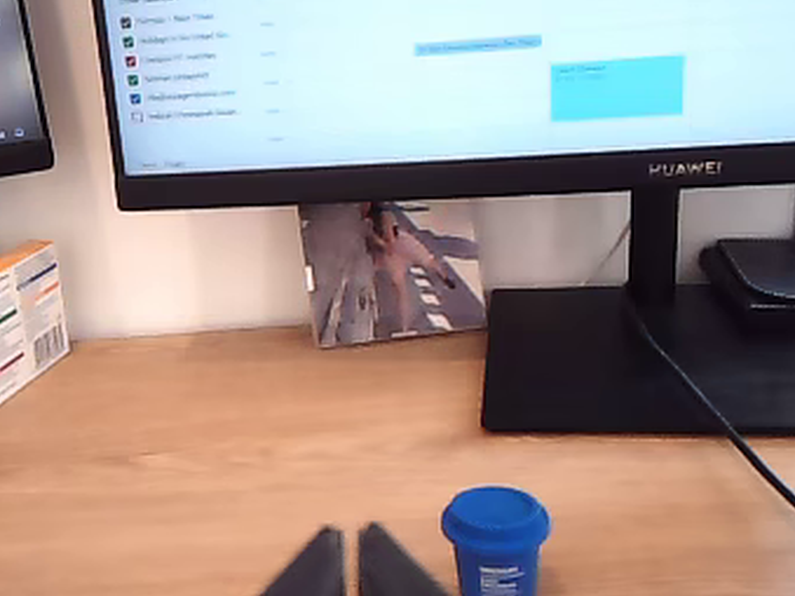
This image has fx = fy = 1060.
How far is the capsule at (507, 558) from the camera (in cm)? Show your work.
Actual size ~ 2.8 cm
Edges: (456, 558), (540, 558)
Apparent size = 540 - 456 = 84 px
Depth = focal length * actual size / apparent size = 1060 * 2.8 / 84 = 35.3 cm
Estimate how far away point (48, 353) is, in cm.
63.5
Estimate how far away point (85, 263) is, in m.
0.65
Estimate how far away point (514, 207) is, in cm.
62.5
